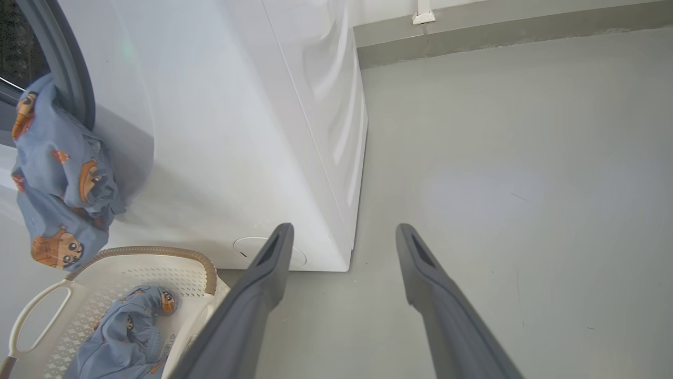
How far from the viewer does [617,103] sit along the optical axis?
50.0cm

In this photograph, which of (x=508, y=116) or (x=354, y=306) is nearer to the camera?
(x=354, y=306)

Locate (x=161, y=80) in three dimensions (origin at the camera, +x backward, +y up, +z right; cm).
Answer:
(-17.8, 7.5, -12.2)

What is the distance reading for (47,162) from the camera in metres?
0.201

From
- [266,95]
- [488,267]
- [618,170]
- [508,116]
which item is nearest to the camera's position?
[266,95]

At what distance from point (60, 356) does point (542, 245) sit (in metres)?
0.718

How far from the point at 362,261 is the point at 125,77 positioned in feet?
1.212

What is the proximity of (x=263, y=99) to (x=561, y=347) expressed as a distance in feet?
1.363

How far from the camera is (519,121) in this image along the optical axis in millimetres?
535

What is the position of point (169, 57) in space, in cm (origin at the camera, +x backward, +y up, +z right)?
(-16.4, 8.4, -10.8)

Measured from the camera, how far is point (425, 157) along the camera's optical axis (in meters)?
0.536

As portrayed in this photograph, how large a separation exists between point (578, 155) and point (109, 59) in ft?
2.156

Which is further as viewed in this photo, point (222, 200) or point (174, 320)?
point (174, 320)

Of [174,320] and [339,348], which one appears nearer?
[339,348]

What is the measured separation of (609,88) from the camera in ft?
1.749

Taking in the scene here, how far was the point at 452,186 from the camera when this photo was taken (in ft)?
1.556

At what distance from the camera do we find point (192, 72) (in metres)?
0.170

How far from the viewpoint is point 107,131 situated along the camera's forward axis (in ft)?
0.814

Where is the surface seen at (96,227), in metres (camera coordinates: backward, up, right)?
(-0.281, -0.045, -0.268)

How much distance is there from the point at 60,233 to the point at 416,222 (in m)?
0.460

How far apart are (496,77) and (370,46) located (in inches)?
14.56

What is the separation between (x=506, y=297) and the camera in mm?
339

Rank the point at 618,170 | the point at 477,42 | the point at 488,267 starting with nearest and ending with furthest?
the point at 488,267, the point at 618,170, the point at 477,42
